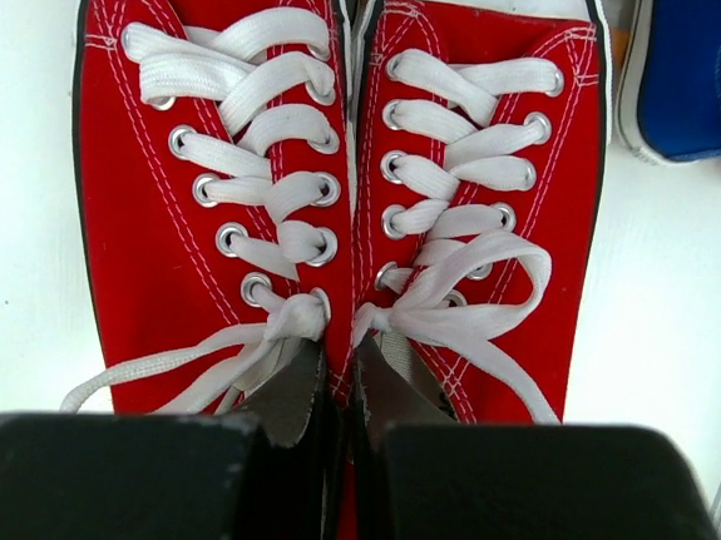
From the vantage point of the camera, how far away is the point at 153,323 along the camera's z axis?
133mm

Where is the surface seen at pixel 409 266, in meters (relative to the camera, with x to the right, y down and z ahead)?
(0.014, -0.001, 0.139)

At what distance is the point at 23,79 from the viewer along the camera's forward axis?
315 millimetres

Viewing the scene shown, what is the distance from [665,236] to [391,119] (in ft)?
1.042

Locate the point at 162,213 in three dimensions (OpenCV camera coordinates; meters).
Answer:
(-0.054, -0.015, 0.132)

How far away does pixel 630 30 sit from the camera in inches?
12.20

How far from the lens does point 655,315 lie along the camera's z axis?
1.242 ft

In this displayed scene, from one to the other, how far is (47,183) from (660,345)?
468 mm

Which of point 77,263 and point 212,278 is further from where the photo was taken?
point 77,263

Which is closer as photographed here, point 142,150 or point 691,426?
point 142,150

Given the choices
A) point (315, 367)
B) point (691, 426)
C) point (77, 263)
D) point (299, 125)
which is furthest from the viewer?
point (691, 426)

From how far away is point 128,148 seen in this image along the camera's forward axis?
132mm

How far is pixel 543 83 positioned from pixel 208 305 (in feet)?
0.366

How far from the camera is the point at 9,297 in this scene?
1.139ft

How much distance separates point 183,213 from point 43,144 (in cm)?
26.5

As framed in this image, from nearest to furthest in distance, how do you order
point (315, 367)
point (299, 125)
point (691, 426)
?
point (315, 367) → point (299, 125) → point (691, 426)

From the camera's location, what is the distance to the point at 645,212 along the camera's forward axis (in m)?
0.359

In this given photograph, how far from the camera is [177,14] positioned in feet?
0.429

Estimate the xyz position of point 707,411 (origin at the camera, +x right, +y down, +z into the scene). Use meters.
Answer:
(0.282, 0.115, 0.401)

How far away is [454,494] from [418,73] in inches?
4.73

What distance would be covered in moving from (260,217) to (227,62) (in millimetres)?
41

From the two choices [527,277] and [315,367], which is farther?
[527,277]

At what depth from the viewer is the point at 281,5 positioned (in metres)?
0.128
